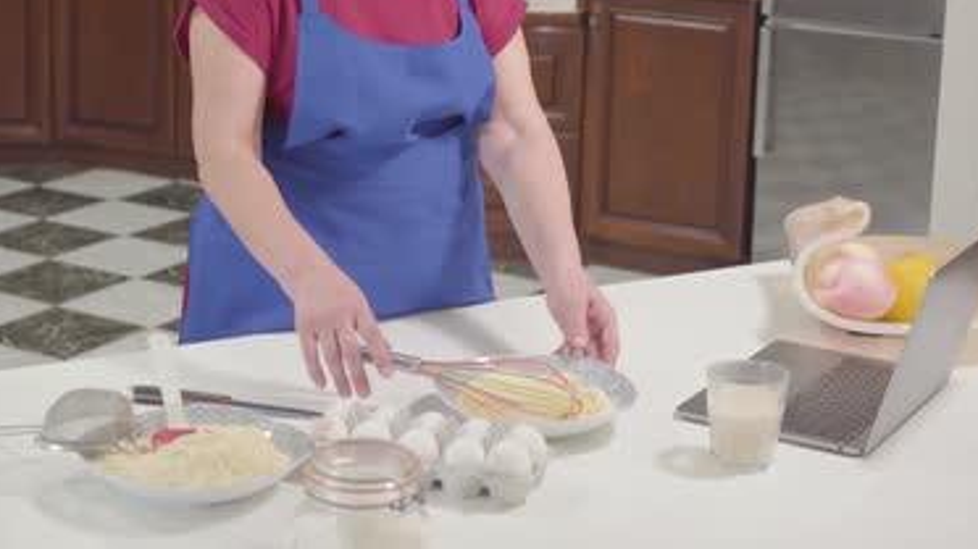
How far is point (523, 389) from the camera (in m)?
2.04
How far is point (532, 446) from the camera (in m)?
1.79
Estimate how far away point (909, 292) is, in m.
2.35
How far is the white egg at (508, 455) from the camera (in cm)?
176.0
